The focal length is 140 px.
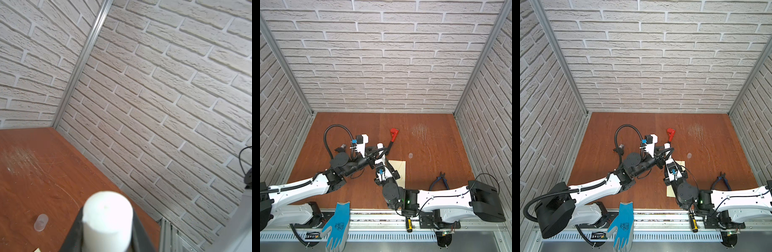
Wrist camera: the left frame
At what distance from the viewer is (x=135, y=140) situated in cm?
68.2

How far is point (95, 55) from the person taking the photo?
28.72 inches

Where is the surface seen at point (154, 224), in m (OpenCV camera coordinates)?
(0.113, 0.380, 0.590)

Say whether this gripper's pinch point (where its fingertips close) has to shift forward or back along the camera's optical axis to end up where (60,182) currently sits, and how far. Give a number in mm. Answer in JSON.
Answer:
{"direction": "forward", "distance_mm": 380}

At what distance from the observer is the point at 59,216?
1.213 ft

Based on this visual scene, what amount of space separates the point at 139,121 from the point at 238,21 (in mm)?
466

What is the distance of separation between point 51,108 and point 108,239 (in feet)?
2.649

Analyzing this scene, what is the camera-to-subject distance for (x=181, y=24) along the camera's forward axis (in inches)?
23.83

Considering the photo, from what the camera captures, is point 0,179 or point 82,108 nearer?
point 0,179

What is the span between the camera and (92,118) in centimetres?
74.5

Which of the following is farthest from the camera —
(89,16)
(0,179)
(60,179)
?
(89,16)

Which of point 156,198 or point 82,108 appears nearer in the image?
point 156,198

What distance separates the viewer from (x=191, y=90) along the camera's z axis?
606mm

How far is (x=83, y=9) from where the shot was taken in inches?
24.22

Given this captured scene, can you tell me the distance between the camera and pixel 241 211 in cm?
32.8

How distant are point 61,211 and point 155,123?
478 millimetres

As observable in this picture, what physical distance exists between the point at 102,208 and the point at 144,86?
2.075 feet

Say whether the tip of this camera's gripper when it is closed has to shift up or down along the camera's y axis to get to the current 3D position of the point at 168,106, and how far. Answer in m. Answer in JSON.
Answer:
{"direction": "up", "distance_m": 0.130}

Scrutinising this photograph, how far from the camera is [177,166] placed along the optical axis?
0.634m

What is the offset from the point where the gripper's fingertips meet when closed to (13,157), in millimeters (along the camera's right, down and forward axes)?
(-372, 47, 342)

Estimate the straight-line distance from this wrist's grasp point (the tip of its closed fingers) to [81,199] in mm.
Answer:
441

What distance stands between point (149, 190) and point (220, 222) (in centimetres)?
27.9

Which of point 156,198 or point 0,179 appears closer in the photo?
point 0,179

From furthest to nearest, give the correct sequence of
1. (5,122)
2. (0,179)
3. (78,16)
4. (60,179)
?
(78,16) → (5,122) → (60,179) → (0,179)

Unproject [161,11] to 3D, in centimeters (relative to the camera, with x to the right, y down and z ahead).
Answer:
(14.1, -44.1, 62.8)

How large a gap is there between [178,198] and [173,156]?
172 mm

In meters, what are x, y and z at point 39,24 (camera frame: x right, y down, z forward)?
(-0.314, -0.346, 0.490)
